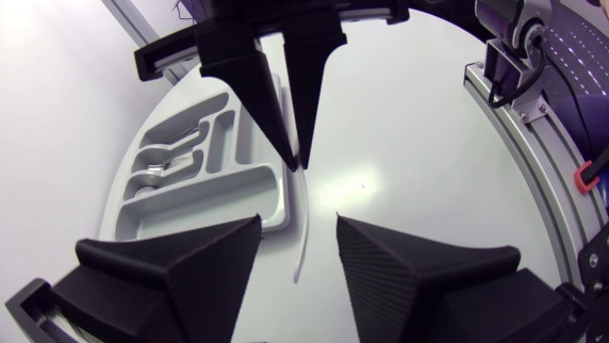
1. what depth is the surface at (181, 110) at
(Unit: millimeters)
~446 millimeters
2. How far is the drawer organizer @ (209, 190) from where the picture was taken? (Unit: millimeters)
~337 millimeters
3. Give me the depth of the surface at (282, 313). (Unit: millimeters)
~234 millimeters
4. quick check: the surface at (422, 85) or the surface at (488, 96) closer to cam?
the surface at (488, 96)
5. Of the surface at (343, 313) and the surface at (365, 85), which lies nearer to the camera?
the surface at (343, 313)
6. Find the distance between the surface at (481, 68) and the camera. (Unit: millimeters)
~236 millimeters
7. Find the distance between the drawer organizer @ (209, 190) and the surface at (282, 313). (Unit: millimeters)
~203 millimeters
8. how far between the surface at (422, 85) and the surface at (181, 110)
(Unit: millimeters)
~452 millimeters
